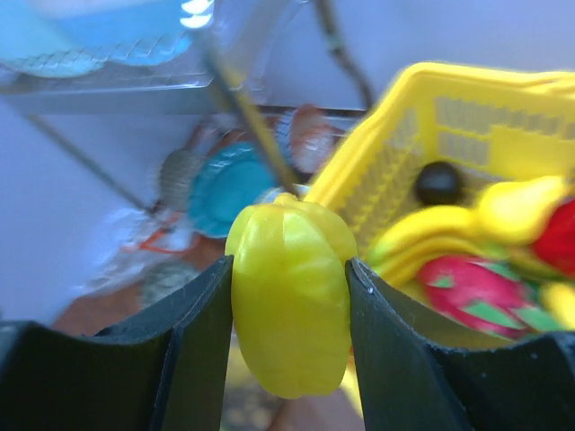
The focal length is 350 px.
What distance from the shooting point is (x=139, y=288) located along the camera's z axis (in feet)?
2.236

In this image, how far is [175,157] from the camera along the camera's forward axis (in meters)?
0.638

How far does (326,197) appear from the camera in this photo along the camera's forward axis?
336 millimetres

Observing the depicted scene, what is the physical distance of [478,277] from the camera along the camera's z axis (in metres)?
0.384

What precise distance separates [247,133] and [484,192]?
10.95 inches

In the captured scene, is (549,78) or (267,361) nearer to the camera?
(267,361)

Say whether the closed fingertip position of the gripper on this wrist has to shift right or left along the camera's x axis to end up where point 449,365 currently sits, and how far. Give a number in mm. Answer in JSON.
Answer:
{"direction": "right", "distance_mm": 23}

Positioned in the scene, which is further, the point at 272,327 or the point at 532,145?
the point at 532,145

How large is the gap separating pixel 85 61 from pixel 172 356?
1.238ft

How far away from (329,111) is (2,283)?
27.22 inches

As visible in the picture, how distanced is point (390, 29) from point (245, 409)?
0.548 metres

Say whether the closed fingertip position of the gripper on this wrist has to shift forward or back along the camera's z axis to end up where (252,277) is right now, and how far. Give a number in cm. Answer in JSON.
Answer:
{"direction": "back", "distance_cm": 2.4}

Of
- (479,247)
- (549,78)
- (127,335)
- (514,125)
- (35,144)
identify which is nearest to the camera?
(127,335)

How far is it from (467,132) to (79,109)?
16.97 inches

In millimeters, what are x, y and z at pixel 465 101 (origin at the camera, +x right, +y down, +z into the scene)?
(178, -125, 364)

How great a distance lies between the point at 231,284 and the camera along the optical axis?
0.127 meters

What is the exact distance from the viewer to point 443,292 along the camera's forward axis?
0.398m

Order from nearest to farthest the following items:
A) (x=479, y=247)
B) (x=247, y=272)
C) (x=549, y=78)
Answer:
(x=247, y=272), (x=549, y=78), (x=479, y=247)

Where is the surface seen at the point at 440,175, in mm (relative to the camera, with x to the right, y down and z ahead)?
(174, -54, 420)

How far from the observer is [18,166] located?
606 mm

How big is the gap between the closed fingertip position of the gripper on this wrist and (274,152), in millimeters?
202

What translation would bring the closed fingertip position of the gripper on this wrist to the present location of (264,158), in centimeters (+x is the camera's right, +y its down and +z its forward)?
(-2.8, -7.8, 19.1)

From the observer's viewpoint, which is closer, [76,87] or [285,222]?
[285,222]

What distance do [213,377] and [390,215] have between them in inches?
14.58

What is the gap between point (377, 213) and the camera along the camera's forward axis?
1.357 ft

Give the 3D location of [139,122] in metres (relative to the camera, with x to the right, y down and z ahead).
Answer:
(-0.320, -0.204, 0.726)

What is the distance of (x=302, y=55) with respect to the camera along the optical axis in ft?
2.005
